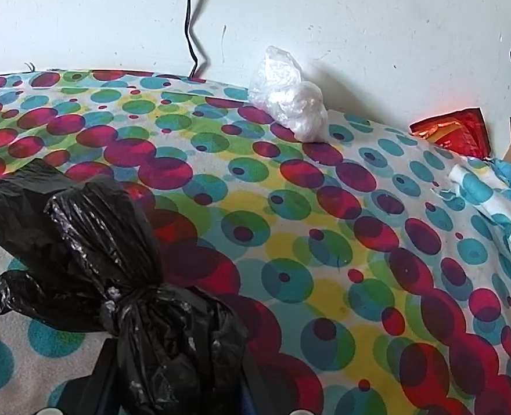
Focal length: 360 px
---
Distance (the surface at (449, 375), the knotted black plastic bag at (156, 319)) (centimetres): 13.7
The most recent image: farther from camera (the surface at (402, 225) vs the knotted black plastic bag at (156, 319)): surface at (402, 225)
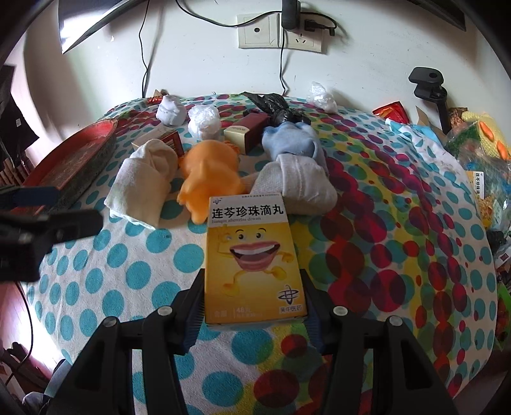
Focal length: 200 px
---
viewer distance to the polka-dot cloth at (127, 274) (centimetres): 13.3
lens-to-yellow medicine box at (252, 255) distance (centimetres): 10.5
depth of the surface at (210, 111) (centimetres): 21.2
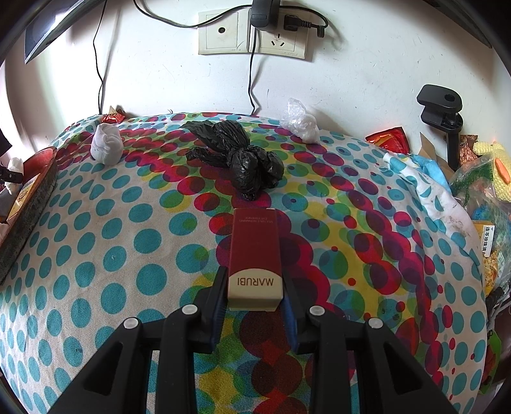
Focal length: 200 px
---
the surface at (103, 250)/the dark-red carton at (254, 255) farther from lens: surface at (103, 250)
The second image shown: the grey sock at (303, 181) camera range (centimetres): 13.2
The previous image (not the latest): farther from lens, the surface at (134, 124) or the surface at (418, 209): surface at (134, 124)
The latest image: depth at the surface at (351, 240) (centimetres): 15.2
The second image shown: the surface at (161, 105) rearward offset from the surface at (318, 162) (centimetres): 11.9
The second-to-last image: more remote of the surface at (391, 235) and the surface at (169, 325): surface at (391, 235)
